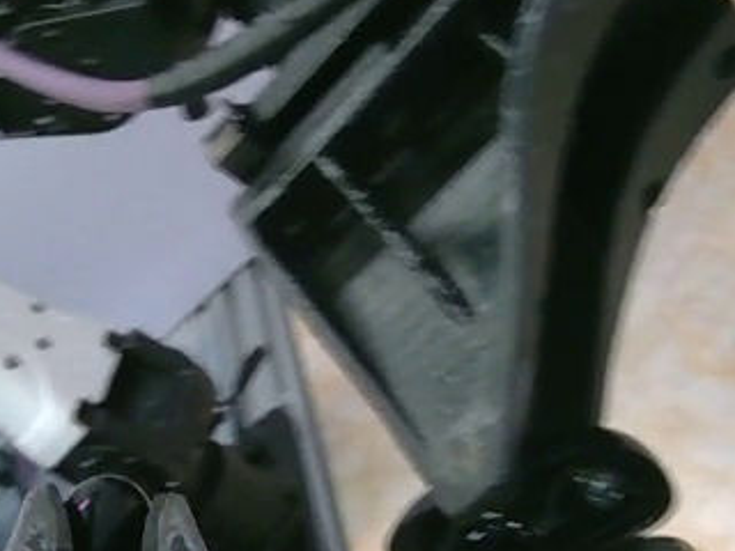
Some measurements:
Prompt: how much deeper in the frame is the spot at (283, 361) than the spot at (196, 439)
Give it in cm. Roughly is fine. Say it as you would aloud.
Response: nineteen centimetres

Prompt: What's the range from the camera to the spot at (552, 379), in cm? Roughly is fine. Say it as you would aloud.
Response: twenty centimetres

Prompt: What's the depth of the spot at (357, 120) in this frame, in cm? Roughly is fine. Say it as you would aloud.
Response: twenty-one centimetres

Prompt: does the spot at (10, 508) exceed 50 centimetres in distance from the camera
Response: yep

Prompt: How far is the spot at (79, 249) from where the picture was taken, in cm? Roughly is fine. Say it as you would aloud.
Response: seventy-nine centimetres

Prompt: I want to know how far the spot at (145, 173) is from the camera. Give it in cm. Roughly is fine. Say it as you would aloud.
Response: seventy-eight centimetres

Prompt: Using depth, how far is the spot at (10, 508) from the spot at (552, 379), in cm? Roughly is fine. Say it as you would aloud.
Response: seventy-six centimetres

